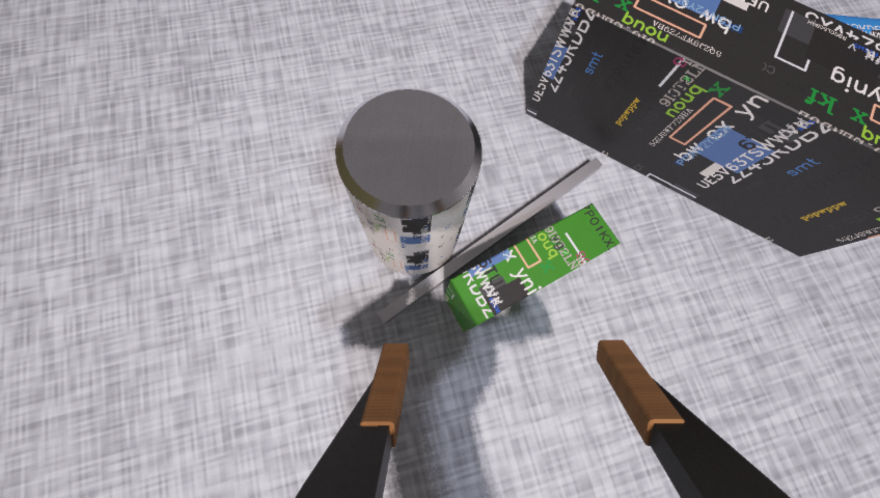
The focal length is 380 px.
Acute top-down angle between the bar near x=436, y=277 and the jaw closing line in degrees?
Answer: 36 deg
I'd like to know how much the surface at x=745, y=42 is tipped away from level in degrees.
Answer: 0 deg
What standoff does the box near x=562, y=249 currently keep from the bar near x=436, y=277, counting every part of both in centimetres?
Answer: 0.9 cm
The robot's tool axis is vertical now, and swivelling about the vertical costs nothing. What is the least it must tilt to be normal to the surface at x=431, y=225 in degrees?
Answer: 90 deg
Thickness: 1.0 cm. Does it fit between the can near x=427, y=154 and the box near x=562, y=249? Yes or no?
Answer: yes
